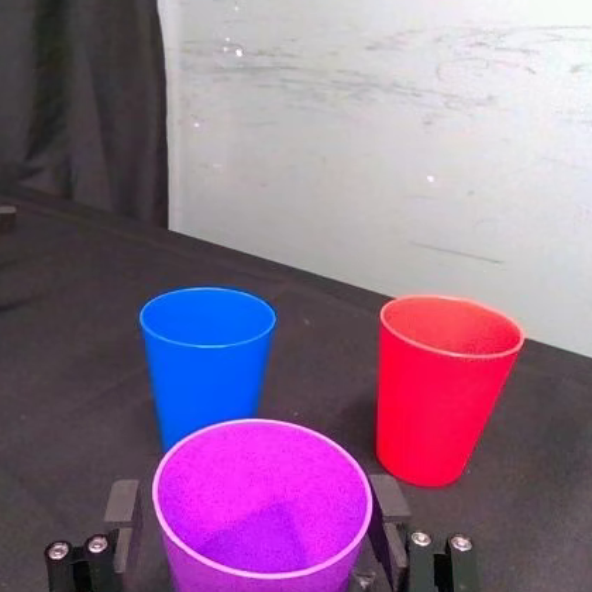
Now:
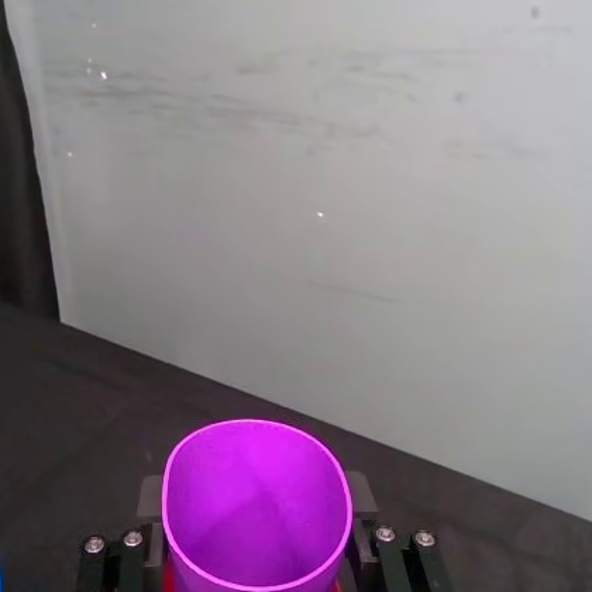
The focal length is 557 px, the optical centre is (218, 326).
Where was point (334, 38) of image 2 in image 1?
[462, 18]
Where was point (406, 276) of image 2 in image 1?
[509, 237]
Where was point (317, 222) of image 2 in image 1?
[427, 185]
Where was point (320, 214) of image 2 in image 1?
[431, 179]
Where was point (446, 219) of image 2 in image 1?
[552, 181]
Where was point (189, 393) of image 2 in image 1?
[331, 291]
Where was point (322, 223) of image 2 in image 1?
[431, 186]
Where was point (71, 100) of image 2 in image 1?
[205, 76]
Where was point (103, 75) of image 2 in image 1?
[238, 53]
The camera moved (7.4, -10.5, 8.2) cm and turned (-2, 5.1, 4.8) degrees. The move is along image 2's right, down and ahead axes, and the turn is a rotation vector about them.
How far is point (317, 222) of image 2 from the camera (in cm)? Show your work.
In image 1: (427, 185)
Lens distortion: small
With the camera's turn undone = (427, 185) rotated by (2, -5.1, -4.8) degrees = (361, 154)
Parallax in y = 154 - 222 = -68 px
Pixels from centre = 154 - 326 = -172 px
Depth = (focal length * move down - pixels from centre * move ahead) / parallax = (557 * (-10.5) - (-172) * 8.2) / (-68) = (-5848.5 - (-1410.4)) / (-68) = -4438.1 / (-68) = 65.3 cm
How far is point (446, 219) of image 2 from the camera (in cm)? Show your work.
In image 1: (552, 181)
Lens distortion: small
With the camera's turn undone = (552, 181) rotated by (2, -5.1, -4.8) degrees = (478, 143)
Parallax in y = 143 - 219 = -76 px
Pixels from centre = 143 - 326 = -183 px
Depth = (focal length * move down - pixels from centre * move ahead) / parallax = (557 * (-10.5) - (-183) * 8.2) / (-76) = (-5848.5 - (-1500.6)) / (-76) = -4347.9 / (-76) = 57.2 cm
